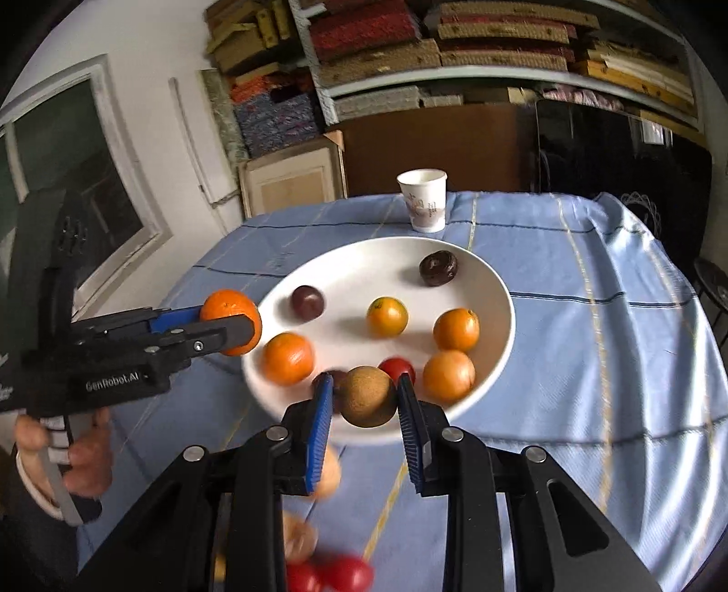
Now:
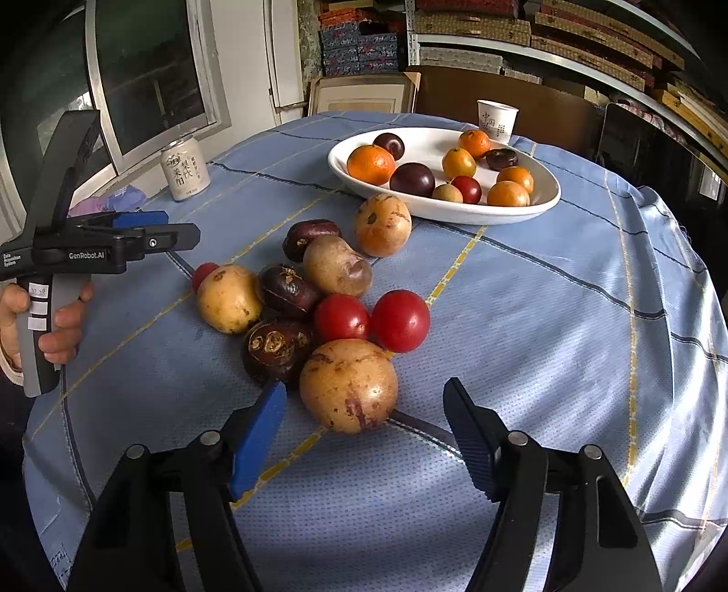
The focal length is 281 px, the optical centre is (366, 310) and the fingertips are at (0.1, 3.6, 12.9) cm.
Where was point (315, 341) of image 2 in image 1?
out of view
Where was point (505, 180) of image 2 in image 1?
[443, 348]
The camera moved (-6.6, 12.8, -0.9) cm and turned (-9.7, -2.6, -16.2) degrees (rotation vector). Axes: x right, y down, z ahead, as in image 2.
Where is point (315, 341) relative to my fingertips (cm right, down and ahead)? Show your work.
In image 1: out of view, so can't triangulate
Depth by eye: about 14.5 cm
Right of the camera = (x - centre x) * depth / focal length = (315 - 366) * 14.5 / 281 = -2.6 cm
Down from the camera = (y - centre y) * depth / focal length = (341 - 310) * 14.5 / 281 = 1.6 cm
Offset = (right, down, depth) - fingertips = (-2.6, 1.6, 14.5) - (0.1, 3.6, 12.9) = (-2.7, -2.0, 1.6) cm
Between the fingers? no
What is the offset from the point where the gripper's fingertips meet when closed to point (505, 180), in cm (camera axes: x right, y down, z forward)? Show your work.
In image 1: (443, 348)
Lens distortion: too large to triangulate
Depth by eye: about 22.5 cm
Right of the camera: about 13.4 cm
Down from the camera: about -12.6 cm
Offset = (right, down, depth) - fingertips = (13.4, -12.6, 22.5) - (0.1, 3.6, 12.9) = (13.3, -16.2, 9.6) cm
Between the fingers? no
